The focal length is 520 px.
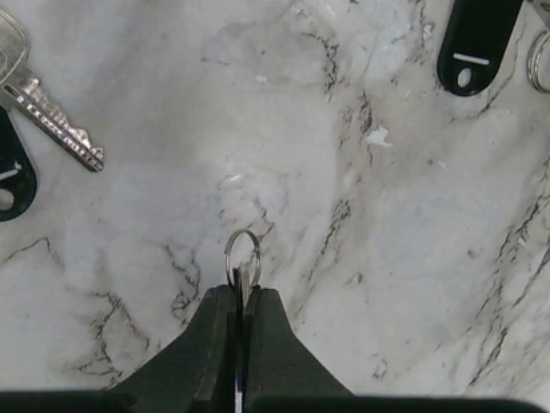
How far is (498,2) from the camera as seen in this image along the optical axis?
0.166 metres

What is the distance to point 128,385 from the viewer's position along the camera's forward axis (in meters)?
0.078

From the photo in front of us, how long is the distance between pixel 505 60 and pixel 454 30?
24 mm

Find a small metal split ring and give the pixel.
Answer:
[242, 263]

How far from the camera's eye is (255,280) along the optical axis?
177 mm

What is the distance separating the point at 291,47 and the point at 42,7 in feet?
0.221

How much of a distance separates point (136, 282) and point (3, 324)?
0.042 m

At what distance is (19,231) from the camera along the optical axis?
151 mm

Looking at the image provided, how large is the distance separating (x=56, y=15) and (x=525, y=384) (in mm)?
238

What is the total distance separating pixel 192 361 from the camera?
88mm

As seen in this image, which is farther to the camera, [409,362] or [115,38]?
[409,362]

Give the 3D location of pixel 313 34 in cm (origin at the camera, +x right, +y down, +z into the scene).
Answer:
(1.1, -5.0, 15.5)

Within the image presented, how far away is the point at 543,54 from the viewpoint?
0.179m

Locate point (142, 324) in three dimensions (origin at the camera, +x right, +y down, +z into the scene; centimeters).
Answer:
(-4.4, 3.9, 17.2)

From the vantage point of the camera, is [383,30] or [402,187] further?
[402,187]

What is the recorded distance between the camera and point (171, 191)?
0.159 metres

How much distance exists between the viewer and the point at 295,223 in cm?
17.5
